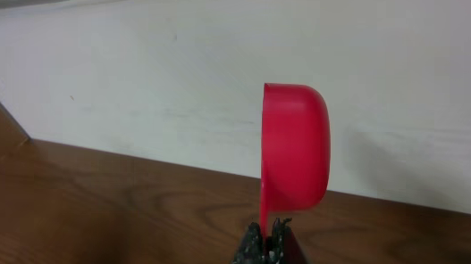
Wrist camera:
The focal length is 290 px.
Would you mind estimating how wide the scoop at <295, 136> is? [millimetres] Leave out the unit.
24
What's the range from the camera to the scoop at <295, 136>? [millimetres] Leave out the unit.
99
Longest side of the scoop at <295, 136> — how long? [millimetres] Leave out the unit.
46
